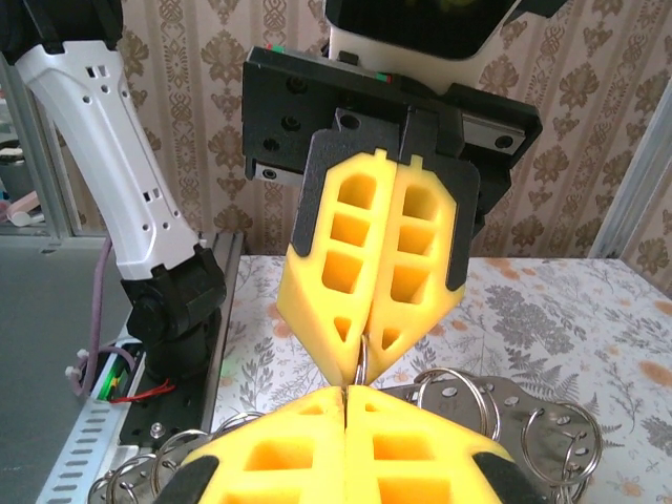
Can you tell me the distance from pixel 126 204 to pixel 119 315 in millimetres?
254

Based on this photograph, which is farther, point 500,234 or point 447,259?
point 500,234

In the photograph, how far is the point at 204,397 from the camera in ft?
1.40

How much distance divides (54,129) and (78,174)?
71 mm

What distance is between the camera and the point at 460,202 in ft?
0.41

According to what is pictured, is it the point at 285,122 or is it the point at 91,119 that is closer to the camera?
the point at 285,122

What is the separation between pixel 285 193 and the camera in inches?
28.02

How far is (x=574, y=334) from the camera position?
57.4 cm

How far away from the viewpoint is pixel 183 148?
2.144 feet

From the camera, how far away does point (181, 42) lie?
57.7cm

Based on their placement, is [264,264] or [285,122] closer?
[285,122]

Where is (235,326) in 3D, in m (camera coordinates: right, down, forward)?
(-0.135, 0.097, 0.535)

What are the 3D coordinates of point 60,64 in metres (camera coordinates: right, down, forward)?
(-0.209, -0.140, 0.304)

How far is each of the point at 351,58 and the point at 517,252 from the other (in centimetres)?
78.6

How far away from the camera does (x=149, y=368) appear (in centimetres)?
43.3

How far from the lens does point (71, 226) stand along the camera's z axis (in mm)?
675

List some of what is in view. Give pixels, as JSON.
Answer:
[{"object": "looped purple cable", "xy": [98, 305]}]

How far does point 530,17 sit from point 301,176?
626mm
